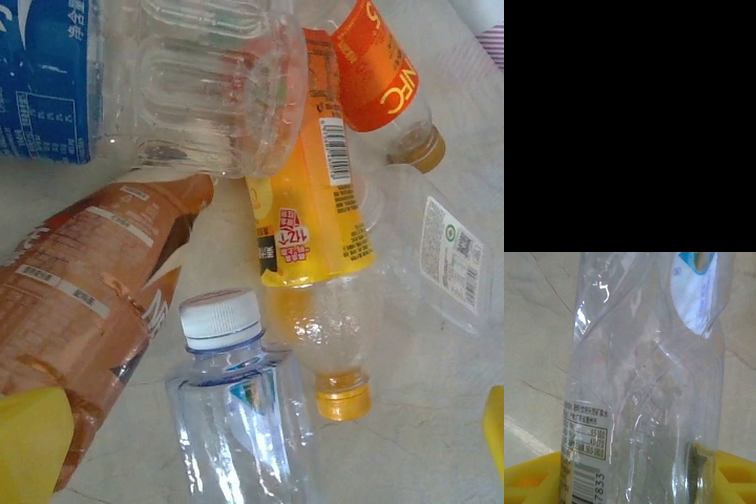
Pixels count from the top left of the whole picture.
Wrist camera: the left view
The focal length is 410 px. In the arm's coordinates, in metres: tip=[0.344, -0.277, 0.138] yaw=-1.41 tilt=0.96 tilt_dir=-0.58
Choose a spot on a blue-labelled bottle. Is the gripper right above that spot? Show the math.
Blue-labelled bottle: at (17, 74)
Spot straight below the gripper: (88, 375)
Gap right in the image ~ -0.050 m
Gap up in the image ~ 0.088 m
Image right, in the arm's axes = (cos(yaw), sin(yaw)) = (cos(-1.41), sin(-1.41)) = (0.160, -0.987)
Image up, in the arm's axes = (-sin(yaw), cos(yaw)) = (0.987, 0.160)
Move = gap right * image right + gap up * image up = -0.050 * (0.160, -0.987) + 0.088 * (0.987, 0.160) = (0.079, 0.063) m
Target = tip + move = (0.344, -0.277) + (0.079, 0.063) = (0.423, -0.214) m
Length of the move = sqrt(0.079**2 + 0.063**2) = 0.101 m
Lined up (within 0.02 m)? 0.101 >= 0.02, so no
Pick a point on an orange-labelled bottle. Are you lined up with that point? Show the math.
Orange-labelled bottle: at (374, 63)
Spot straight below the gripper: (88, 375)
Gap right in the image ~ 0.130 m
Gap up in the image ~ 0.177 m
Image right, in the arm's axes = (cos(yaw), sin(yaw)) = (cos(-1.41), sin(-1.41)) = (0.160, -0.987)
Image up, in the arm's axes = (-sin(yaw), cos(yaw)) = (0.987, 0.160)
Move = gap right * image right + gap up * image up = 0.130 * (0.160, -0.987) + 0.177 * (0.987, 0.160) = (0.195, -0.100) m
Target = tip + move = (0.344, -0.277) + (0.195, -0.100) = (0.539, -0.377) m
Length of the move = sqrt(0.195**2 + (-0.100)**2) = 0.219 m
Lined up (within 0.02 m)? 0.219 >= 0.02, so no
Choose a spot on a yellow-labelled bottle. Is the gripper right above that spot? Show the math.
Yellow-labelled bottle: at (311, 210)
Spot straight below the gripper: (88, 375)
Gap right in the image ~ 0.078 m
Gap up in the image ~ 0.075 m
Image right, in the arm's axes = (cos(yaw), sin(yaw)) = (cos(-1.41), sin(-1.41)) = (0.160, -0.987)
Image up, in the arm's axes = (-sin(yaw), cos(yaw)) = (0.987, 0.160)
Move = gap right * image right + gap up * image up = 0.078 * (0.160, -0.987) + 0.075 * (0.987, 0.160) = (0.087, -0.065) m
Target = tip + move = (0.344, -0.277) + (0.087, -0.065) = (0.431, -0.342) m
Length of the move = sqrt(0.087**2 + (-0.065)**2) = 0.109 m
Lined up (within 0.02 m)? 0.109 >= 0.02, so no
